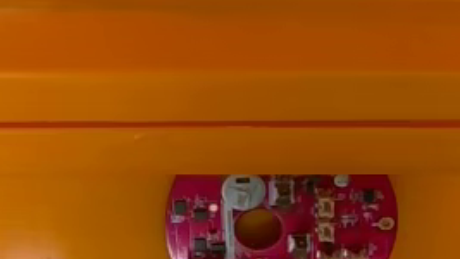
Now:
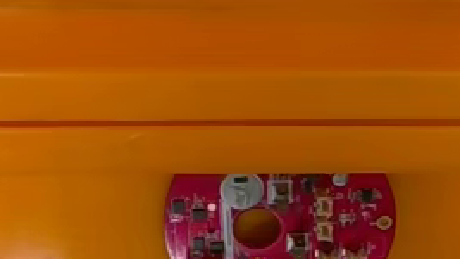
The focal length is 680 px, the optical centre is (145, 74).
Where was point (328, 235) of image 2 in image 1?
[329, 236]
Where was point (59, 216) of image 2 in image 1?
[60, 217]
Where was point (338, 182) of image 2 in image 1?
[340, 182]
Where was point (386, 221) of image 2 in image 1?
[388, 222]
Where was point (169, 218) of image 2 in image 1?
[170, 219]
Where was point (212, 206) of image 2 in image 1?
[214, 207]
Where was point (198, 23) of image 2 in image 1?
[201, 23]
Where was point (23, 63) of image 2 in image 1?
[25, 63]
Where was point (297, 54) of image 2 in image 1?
[300, 55]
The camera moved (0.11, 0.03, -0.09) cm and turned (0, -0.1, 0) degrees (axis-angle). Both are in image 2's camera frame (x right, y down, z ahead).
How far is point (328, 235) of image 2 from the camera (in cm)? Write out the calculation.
Same point in image 1: (329, 236)
Lens distortion: small
With the camera's turn undone = (329, 236) rotated by (0, 0.1, 0) degrees = (330, 236)
Disparity in x = 330 − 328 = 2 px, too small to triangulate
Depth ≈ 26.7 cm
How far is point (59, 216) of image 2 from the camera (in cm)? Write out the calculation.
Same point in image 1: (60, 217)
Lens distortion: small
With the camera's turn undone = (60, 217) rotated by (0, 0.1, 0) degrees = (61, 217)
Disparity in x = 61 − 59 = 2 px, too small to triangulate
Depth ≈ 27.2 cm
